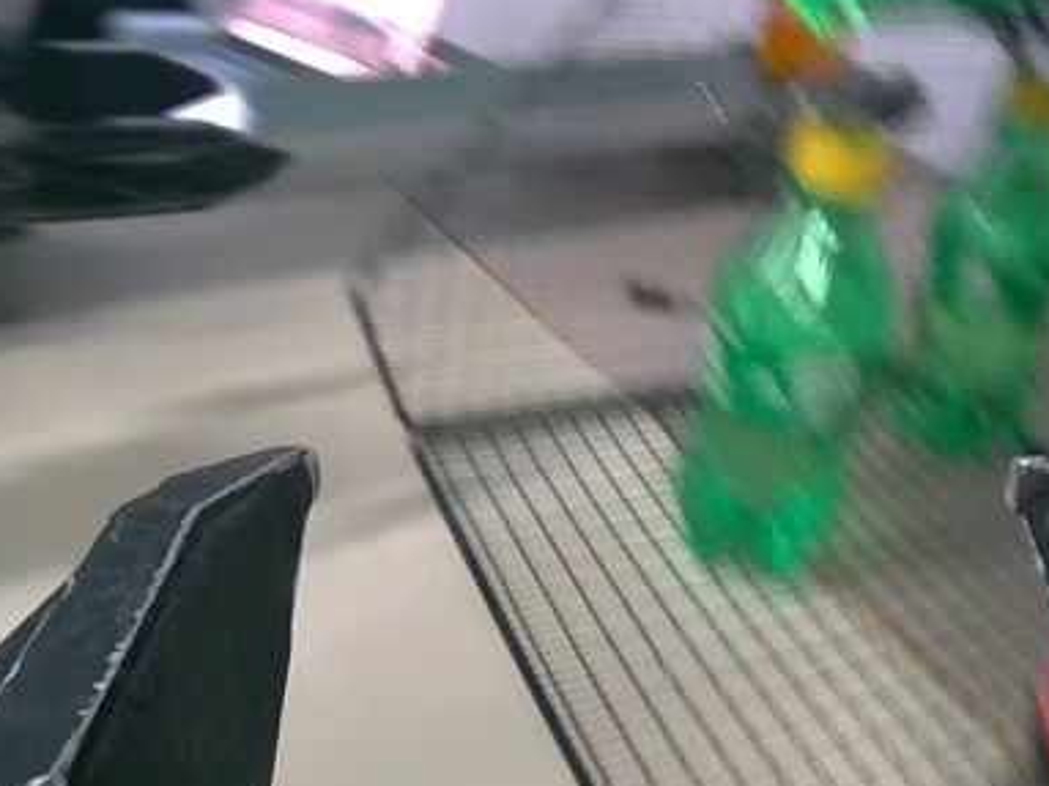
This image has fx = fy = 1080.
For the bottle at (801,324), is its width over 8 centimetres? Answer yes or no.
no
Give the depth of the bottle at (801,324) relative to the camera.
32.0 centimetres
